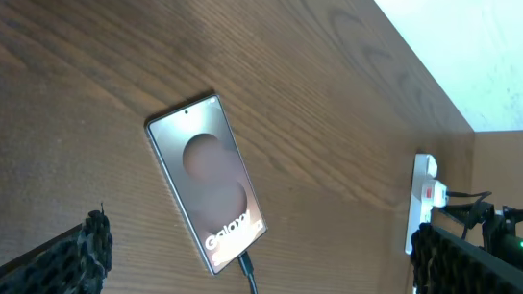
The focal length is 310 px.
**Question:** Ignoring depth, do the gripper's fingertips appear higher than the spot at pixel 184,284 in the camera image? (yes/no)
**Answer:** Yes.

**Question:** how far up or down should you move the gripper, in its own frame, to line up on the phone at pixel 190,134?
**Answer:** Down 2.2 in.

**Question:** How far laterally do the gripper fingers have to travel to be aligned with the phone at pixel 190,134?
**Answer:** Left 2.8 in.

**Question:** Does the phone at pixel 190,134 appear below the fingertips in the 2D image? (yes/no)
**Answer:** No.

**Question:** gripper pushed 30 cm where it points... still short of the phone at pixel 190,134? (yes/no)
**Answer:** No.

